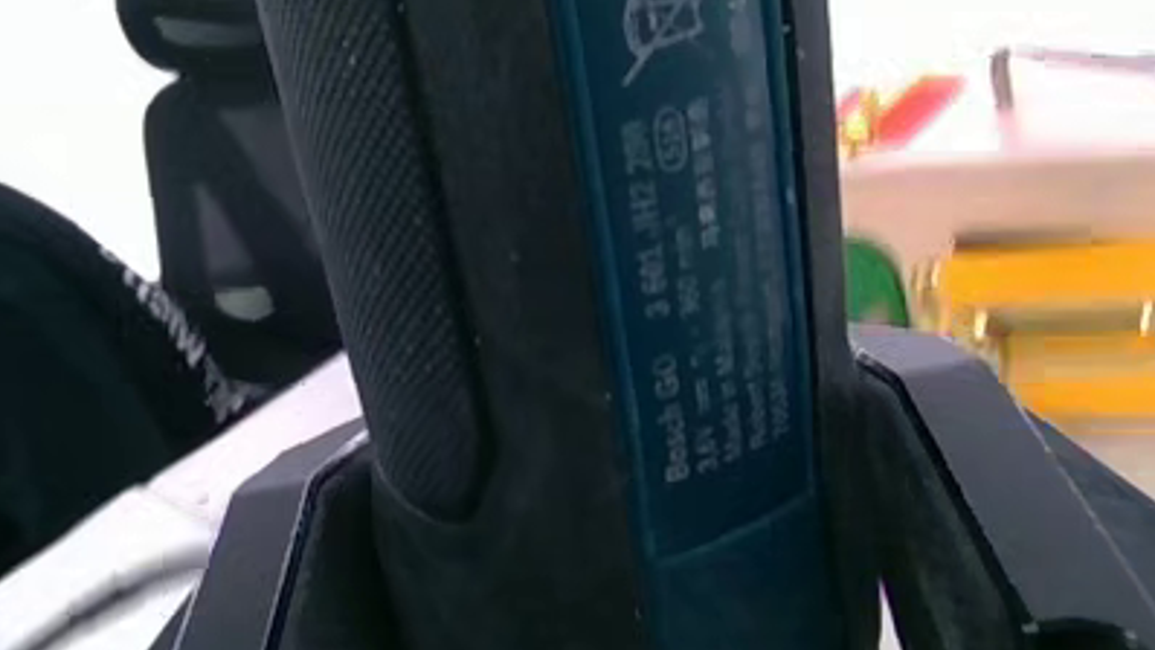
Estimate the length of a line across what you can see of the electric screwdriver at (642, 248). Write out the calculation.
True size ≈ 3.2 cm
Opposite edges: (331, 287), (841, 224)
Size in the image = sqrt((841 - 331)^2 + (287 - 224)^2) = 514 px
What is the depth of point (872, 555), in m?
0.08
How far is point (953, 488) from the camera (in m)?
0.07
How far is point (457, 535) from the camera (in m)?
0.07
